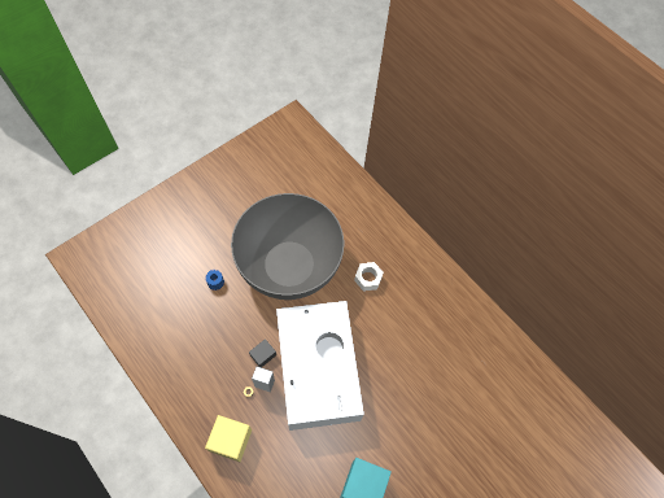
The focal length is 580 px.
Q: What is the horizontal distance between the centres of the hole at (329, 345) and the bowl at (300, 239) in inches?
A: 6.3 inches.
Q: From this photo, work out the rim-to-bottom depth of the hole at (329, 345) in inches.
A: 1.0 inches.
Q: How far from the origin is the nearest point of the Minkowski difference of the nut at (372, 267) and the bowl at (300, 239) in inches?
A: 1.5 inches.
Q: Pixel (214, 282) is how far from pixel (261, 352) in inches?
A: 5.2 inches.
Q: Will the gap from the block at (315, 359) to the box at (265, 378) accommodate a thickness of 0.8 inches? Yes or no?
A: No.
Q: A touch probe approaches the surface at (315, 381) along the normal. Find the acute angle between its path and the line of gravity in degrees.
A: 0 deg.
